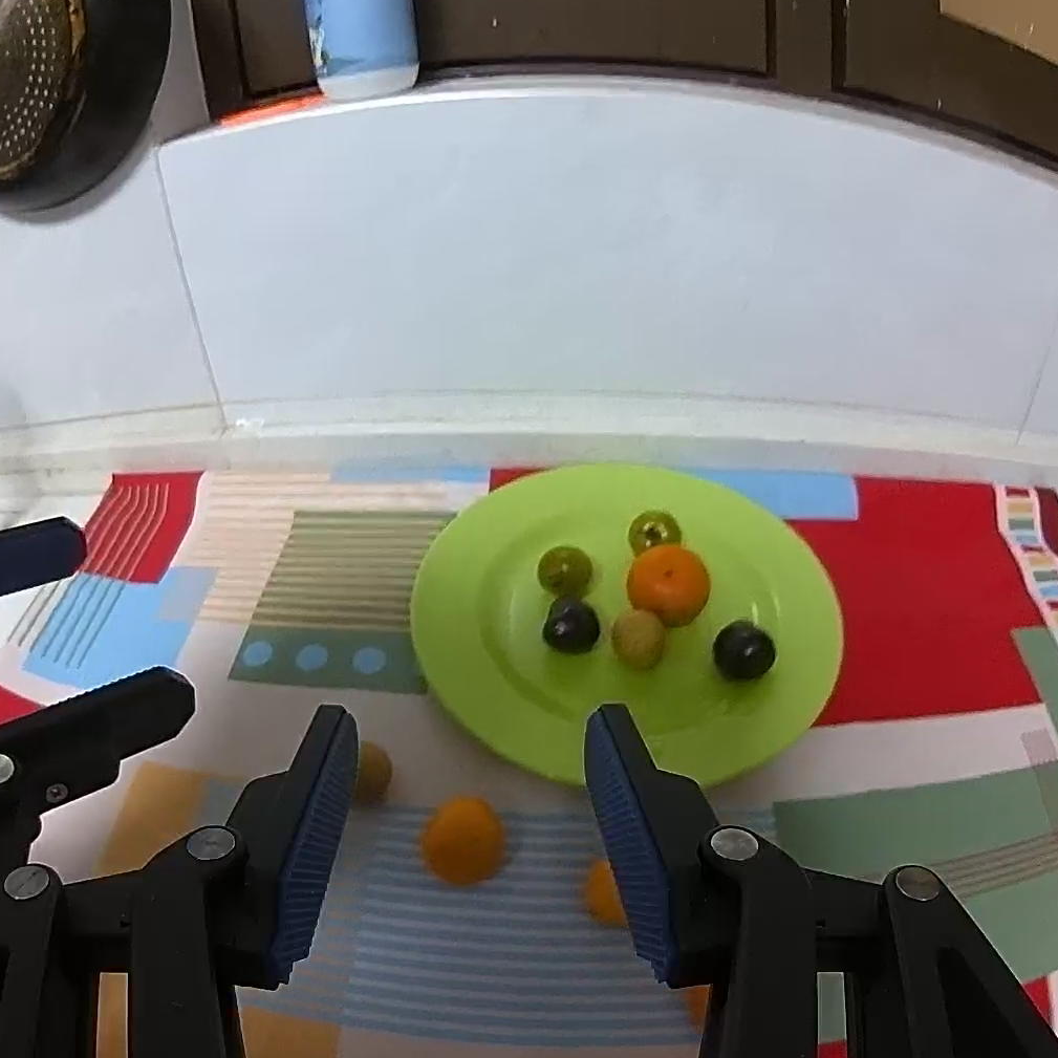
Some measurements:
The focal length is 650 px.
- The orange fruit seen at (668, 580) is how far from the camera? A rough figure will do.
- 12 inches
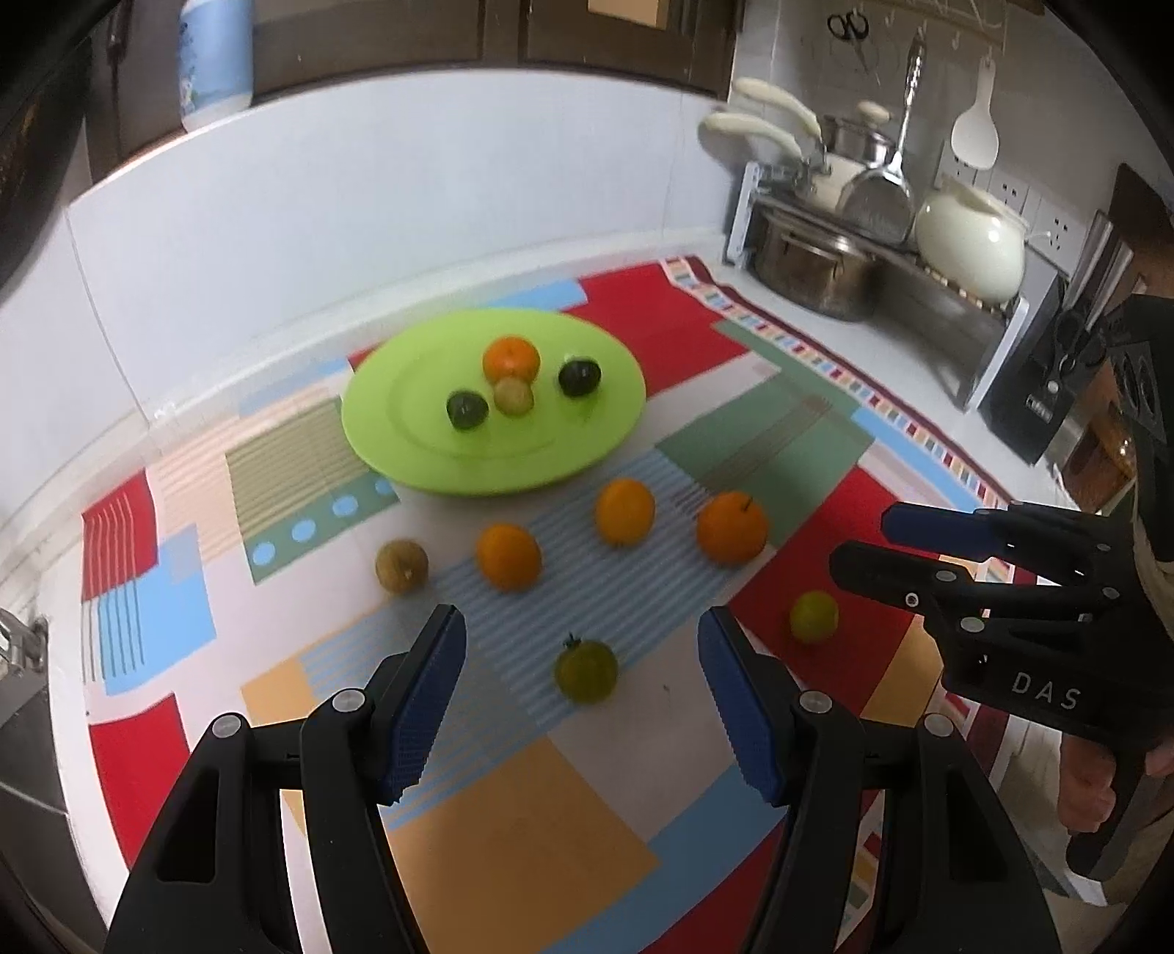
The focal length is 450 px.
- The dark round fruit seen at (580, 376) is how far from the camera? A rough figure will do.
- 12 inches
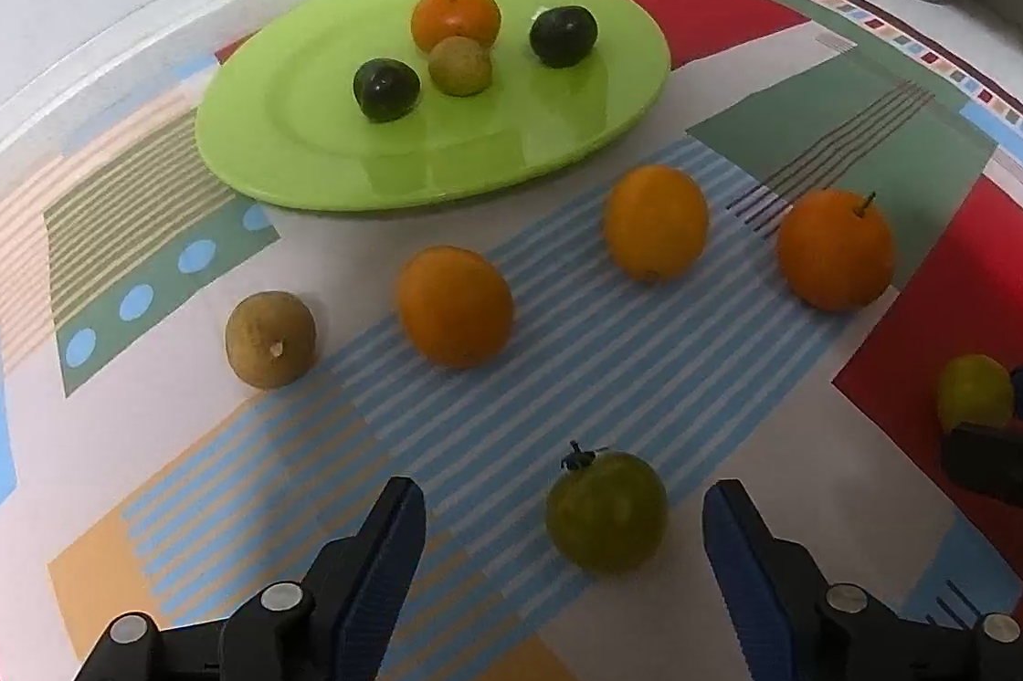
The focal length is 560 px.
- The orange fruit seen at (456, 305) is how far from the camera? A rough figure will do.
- 6 inches
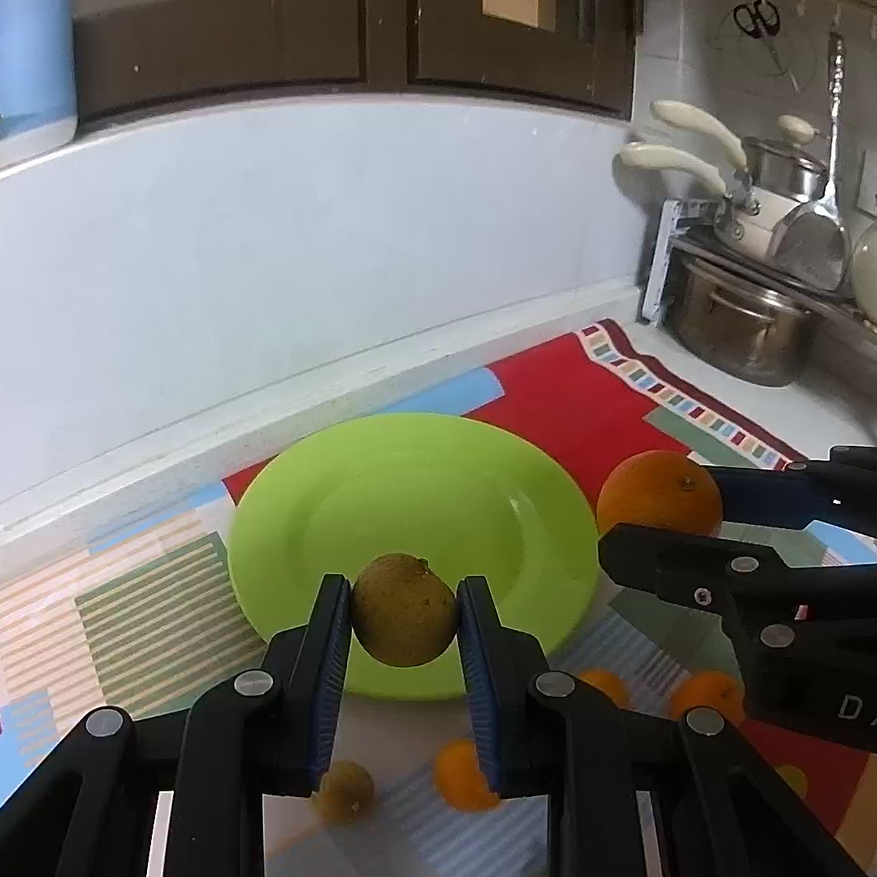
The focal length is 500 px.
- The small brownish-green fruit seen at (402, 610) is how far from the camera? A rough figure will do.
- 4 inches
